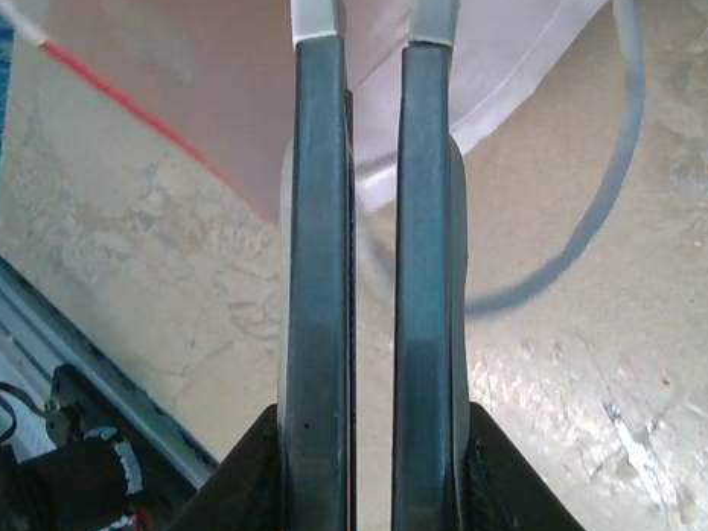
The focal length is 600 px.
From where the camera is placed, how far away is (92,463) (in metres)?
0.404

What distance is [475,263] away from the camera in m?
0.258

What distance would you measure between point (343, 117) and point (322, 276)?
0.022m

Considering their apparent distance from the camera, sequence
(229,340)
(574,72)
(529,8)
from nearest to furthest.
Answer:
(529,8), (574,72), (229,340)

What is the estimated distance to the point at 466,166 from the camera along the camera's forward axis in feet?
0.835

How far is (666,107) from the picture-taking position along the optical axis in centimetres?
20.6

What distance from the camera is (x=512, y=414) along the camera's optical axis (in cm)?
25.7

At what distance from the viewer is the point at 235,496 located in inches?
2.60

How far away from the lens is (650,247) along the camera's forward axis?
0.215 m

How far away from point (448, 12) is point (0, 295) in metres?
0.575

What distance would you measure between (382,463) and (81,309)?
0.930ft

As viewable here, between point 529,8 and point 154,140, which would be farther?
point 154,140

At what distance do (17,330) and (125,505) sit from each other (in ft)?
0.691

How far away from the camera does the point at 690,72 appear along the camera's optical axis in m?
0.199

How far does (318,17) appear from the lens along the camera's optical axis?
0.081 metres

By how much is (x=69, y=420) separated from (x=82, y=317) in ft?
0.256

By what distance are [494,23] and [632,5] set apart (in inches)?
2.02

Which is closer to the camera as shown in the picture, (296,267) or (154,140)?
(296,267)

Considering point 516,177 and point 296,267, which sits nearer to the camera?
point 296,267

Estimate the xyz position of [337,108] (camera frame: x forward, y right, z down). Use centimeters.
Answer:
(8.0, -0.2, -2.1)

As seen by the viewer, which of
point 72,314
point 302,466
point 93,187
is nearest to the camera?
point 302,466

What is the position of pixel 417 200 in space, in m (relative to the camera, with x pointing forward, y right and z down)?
(0.076, 0.008, -0.008)

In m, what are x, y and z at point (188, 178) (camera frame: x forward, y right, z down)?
(0.369, -0.103, -0.054)
